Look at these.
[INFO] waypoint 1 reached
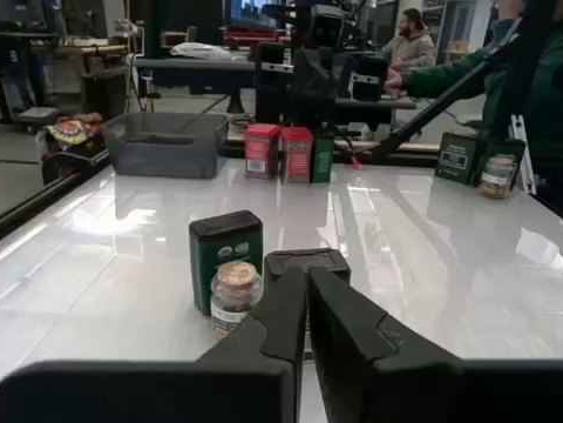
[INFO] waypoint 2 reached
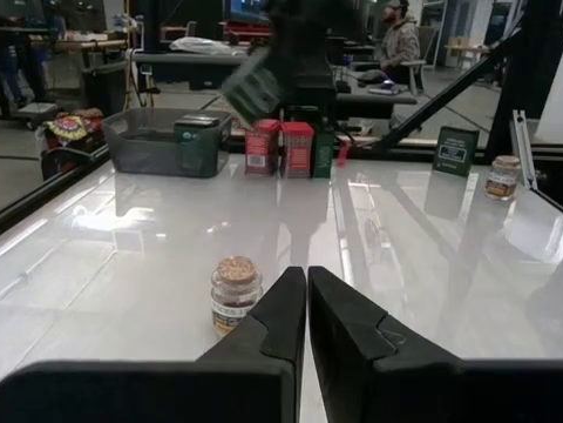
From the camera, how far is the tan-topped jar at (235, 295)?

28 cm

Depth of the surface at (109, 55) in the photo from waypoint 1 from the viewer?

367 cm

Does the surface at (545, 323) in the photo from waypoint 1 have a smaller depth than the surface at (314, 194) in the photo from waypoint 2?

Yes

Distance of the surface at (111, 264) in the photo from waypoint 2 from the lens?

39 cm

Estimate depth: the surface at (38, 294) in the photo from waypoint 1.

35 cm

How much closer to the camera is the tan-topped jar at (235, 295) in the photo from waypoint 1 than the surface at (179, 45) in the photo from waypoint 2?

84 cm

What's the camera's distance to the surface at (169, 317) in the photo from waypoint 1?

33 cm

